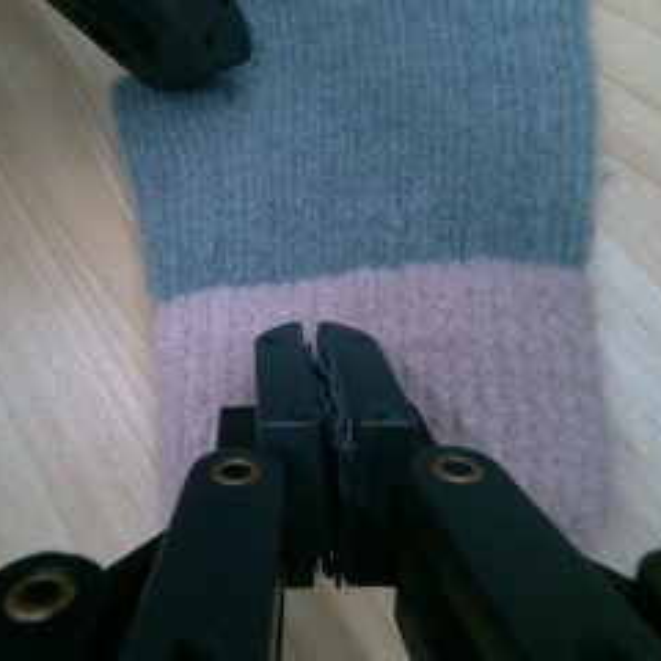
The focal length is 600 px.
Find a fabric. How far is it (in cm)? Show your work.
Location: (364, 177)
Endpoints: (152, 278), (584, 264)
Size in pixels = √((584 - 152)² + (278 - 264)²) = 432 px
Real size ≈ 9.3 cm
Depth = focal length × real size / size in pixels = 600 × 9.3 / 432 = 12.9 cm
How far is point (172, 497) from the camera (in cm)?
12.3
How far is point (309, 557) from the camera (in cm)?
7.6
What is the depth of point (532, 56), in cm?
13.4
